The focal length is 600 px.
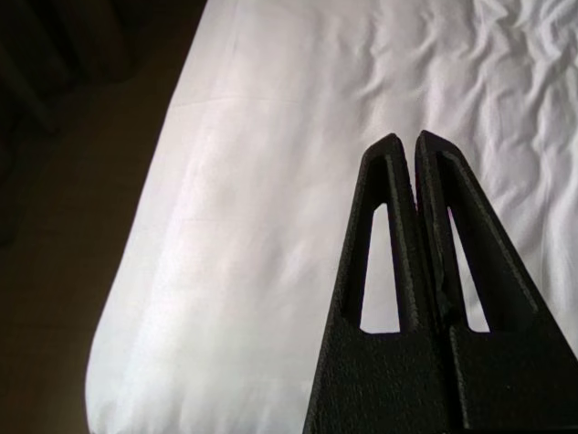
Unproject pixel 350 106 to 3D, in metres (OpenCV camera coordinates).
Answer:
(0.070, -0.127, 0.661)

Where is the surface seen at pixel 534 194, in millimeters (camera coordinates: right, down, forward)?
(254, -23, 580)

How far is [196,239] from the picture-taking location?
1.933ft

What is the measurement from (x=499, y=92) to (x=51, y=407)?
98.1cm

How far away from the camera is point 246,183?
0.619 metres

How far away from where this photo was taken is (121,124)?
1488mm

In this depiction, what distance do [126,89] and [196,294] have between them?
3.681 ft

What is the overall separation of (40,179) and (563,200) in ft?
3.991

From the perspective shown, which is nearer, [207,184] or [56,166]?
[207,184]

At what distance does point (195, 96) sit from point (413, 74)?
0.257m

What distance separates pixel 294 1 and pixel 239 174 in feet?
0.925

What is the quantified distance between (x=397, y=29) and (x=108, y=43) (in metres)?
0.969

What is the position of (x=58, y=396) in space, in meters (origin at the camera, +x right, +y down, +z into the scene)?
(-0.424, 0.333, 1.164)

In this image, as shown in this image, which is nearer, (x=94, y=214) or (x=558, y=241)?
(x=558, y=241)

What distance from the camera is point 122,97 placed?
153.7cm

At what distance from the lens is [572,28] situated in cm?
69.3

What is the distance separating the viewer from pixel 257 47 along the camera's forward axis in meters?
0.724

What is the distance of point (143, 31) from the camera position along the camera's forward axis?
164.8 centimetres

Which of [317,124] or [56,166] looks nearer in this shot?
[317,124]

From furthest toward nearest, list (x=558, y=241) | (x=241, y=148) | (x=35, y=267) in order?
(x=35, y=267), (x=241, y=148), (x=558, y=241)

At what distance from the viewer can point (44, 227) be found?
136.2cm

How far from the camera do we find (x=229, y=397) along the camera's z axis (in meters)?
0.514

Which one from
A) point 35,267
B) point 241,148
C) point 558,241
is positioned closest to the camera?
point 558,241
